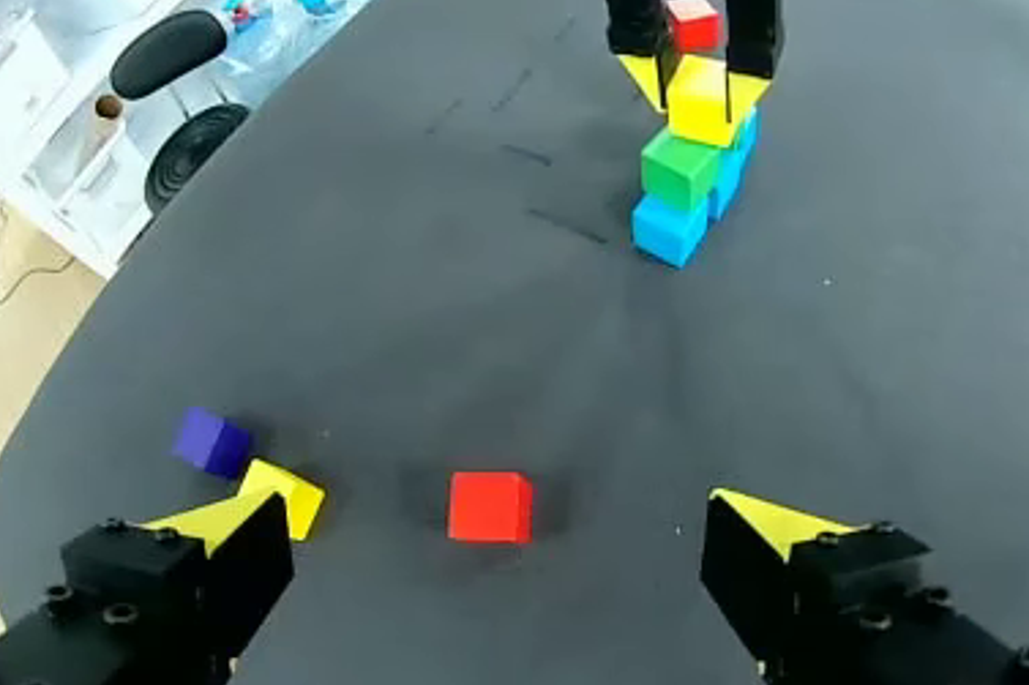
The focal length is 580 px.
**If the yellow cube at column 700, row 91 slid into the red cube at column 487, row 500, which way would the red cube at column 487, row 500 get knocked from the camera's view, right or left?
1) left 2) right**
1

**If only the right half of the picture were blacked out, would the blue cube at column 670, row 233 be mostly blacked out too?
1) yes 2) no**
1

**Tap the purple cube at column 208, row 440 on its right side, camera view. Does the purple cube at column 208, row 440 end up farther or closer, relative to the green cube at column 680, row 167?
1) closer 2) farther**
2

**To put the purple cube at column 208, row 440 on the opposite side of the blue cube at column 670, row 233 in the camera's view, should it be moved right or left?
1) left 2) right**
2

**Is a left pan the correct fix for the yellow cube at column 700, row 91 being off-centre?
1) yes 2) no**
2

**Measuring in pixels up from the bottom edge of the photo, is the red cube at column 487, row 500 at a lesser height than the blue cube at column 670, row 233?
1) yes 2) no**
1

